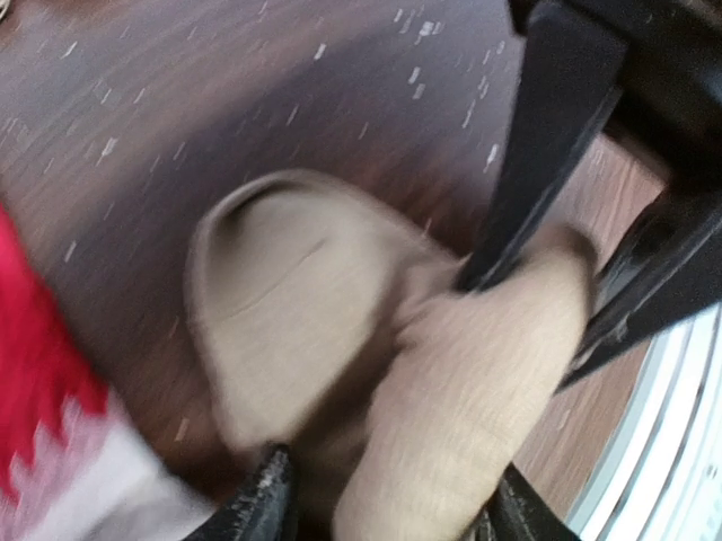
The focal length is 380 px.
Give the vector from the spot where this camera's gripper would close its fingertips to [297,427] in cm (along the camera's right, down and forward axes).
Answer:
(-2.1, -1.3, 0.2)

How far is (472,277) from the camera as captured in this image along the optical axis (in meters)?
0.084

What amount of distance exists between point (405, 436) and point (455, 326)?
0.026 metres

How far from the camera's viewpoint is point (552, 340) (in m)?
0.071

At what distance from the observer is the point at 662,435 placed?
13.8 cm

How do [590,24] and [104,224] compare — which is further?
[104,224]

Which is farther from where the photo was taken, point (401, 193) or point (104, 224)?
point (401, 193)

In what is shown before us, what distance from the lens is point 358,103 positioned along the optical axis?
14.1cm

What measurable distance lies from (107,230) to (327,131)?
0.085 m

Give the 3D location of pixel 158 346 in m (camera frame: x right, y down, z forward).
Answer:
(-0.061, 0.019, 0.097)

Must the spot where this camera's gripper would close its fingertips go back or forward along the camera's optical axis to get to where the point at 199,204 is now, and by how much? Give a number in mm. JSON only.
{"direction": "forward", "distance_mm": 19}

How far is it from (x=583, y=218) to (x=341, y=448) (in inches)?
5.73

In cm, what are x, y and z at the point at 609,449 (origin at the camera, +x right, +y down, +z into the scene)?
(10.1, 7.1, 12.9)

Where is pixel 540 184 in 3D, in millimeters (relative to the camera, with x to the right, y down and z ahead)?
(33, -19, 67)

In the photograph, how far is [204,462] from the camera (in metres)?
0.091

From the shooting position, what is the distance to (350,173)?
130 mm

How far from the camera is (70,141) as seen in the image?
0.104 meters

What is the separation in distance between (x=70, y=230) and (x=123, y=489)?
8.2 cm

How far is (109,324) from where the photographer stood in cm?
9.4

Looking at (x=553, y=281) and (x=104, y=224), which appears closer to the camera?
(x=553, y=281)

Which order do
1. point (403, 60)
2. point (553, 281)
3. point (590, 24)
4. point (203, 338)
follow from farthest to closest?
point (403, 60) > point (203, 338) > point (553, 281) > point (590, 24)

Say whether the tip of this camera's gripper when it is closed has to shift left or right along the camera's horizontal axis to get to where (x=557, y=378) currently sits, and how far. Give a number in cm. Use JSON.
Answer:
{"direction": "right", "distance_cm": 3.9}

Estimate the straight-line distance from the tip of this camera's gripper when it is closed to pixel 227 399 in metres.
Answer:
0.045

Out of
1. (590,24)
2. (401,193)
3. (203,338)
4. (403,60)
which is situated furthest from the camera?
(403,60)

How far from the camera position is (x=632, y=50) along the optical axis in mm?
49

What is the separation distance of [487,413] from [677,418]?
16.2cm

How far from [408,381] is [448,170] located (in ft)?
0.308
